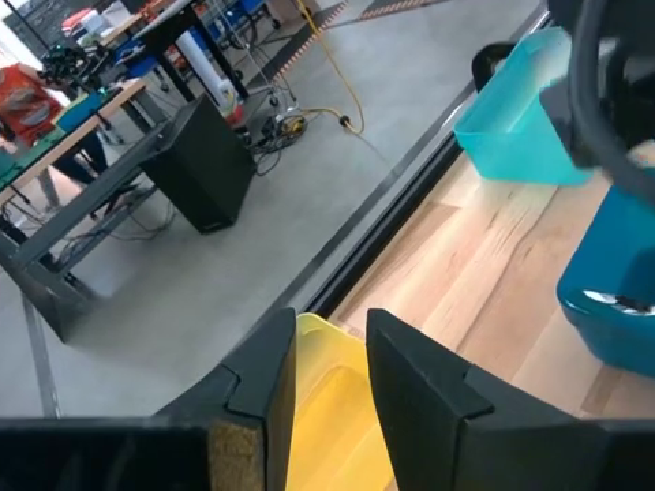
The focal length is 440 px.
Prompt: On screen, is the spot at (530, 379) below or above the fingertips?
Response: below

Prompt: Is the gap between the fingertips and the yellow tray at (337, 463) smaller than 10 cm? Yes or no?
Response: no

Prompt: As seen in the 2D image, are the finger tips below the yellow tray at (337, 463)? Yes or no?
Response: no

